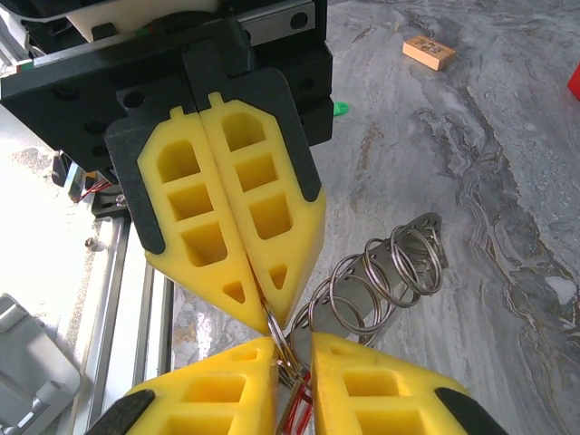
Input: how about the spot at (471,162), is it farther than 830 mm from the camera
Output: No
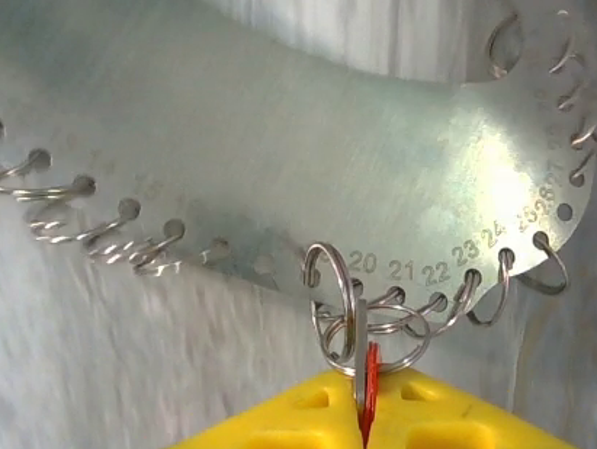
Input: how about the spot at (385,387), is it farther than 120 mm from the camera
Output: No
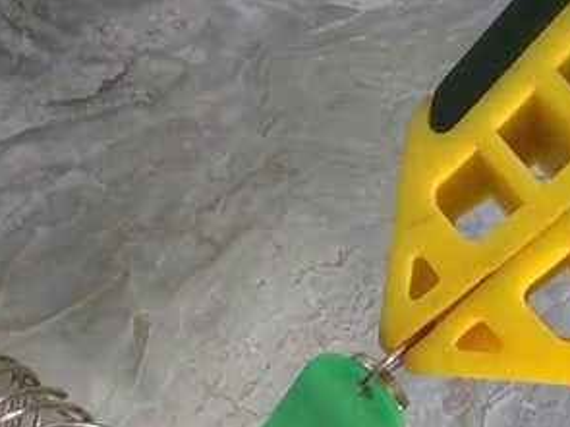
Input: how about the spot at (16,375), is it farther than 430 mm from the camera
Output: No
